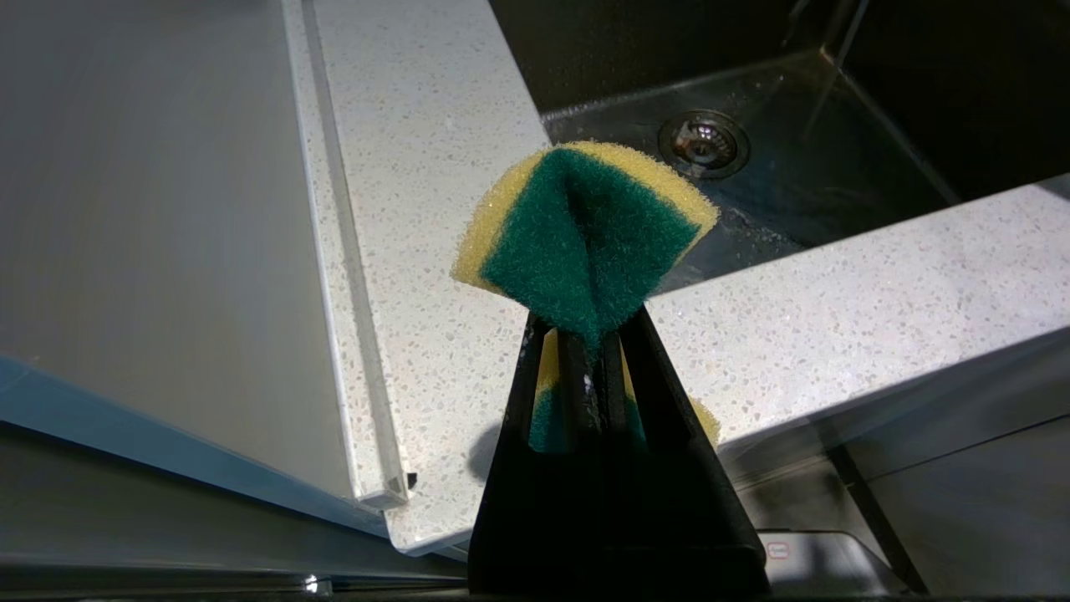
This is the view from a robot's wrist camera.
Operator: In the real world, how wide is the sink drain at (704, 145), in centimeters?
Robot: 11.6 cm
